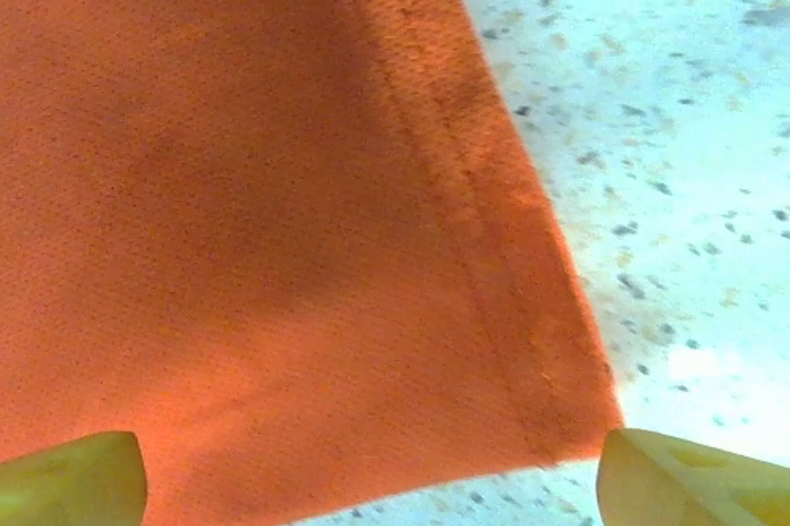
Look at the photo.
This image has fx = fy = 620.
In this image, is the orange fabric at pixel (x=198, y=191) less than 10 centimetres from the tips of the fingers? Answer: yes
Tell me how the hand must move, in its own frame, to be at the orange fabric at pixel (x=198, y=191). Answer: 3.2 centimetres left, then 2.8 centimetres up, then 3.8 centimetres forward
